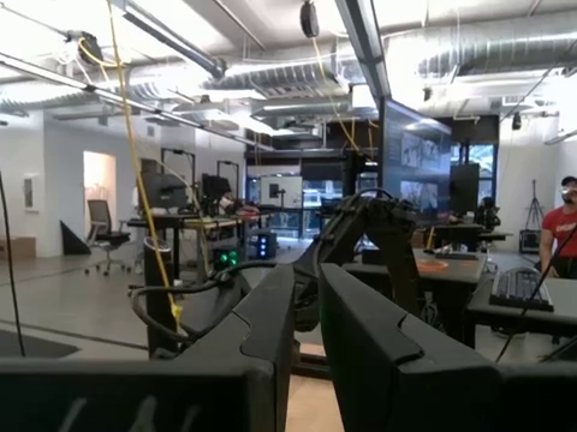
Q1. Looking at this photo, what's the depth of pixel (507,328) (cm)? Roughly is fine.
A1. 110

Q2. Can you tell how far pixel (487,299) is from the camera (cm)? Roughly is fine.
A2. 121

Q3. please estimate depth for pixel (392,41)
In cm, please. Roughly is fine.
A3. 375

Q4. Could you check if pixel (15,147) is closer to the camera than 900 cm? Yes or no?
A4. yes

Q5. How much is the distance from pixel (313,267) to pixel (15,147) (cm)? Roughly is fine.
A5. 704

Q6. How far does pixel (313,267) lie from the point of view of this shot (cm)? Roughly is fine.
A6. 50

